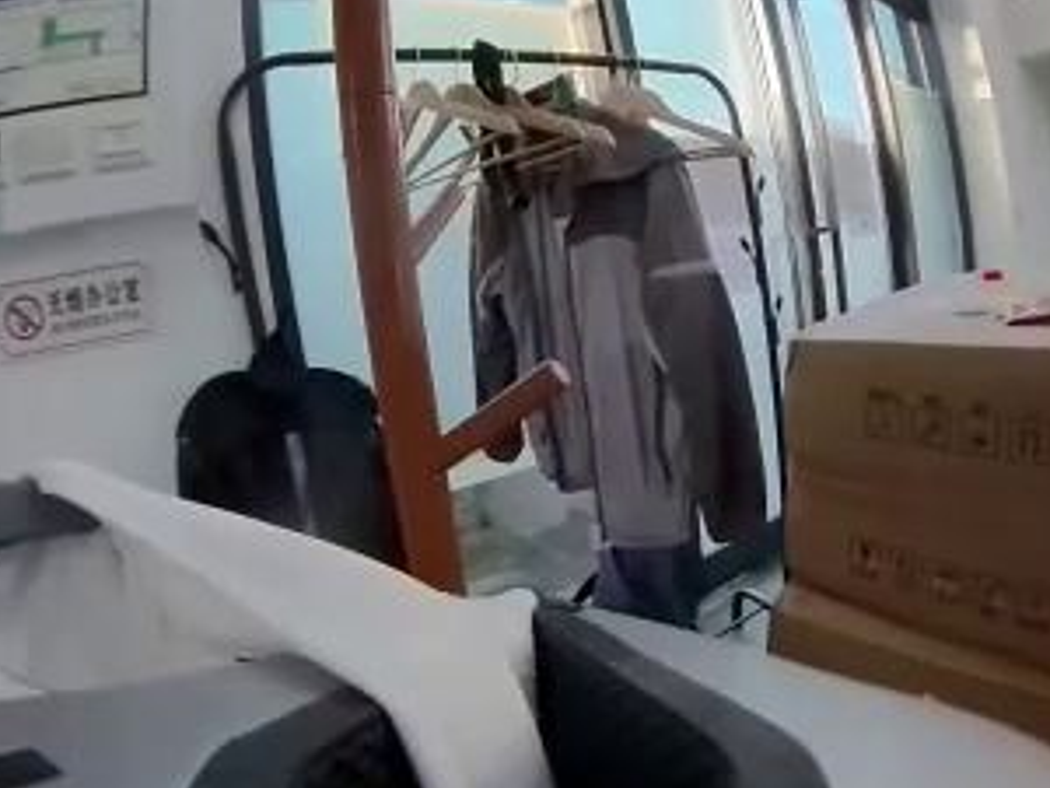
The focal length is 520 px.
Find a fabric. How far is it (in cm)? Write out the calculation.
Location: (589, 253)
Edge pixels: (553, 169), (660, 546)
Span in pixels = sqrt((660 - 553)^2 + (546 - 169)^2) = 392 px
True span ≈ 70.5 cm
Depth = focal length * true span / span in pixels = 520 * 70.5 / 392 = 93.5 cm
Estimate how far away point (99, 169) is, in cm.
61.1
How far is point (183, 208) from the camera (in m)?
0.681
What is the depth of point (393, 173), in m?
0.261
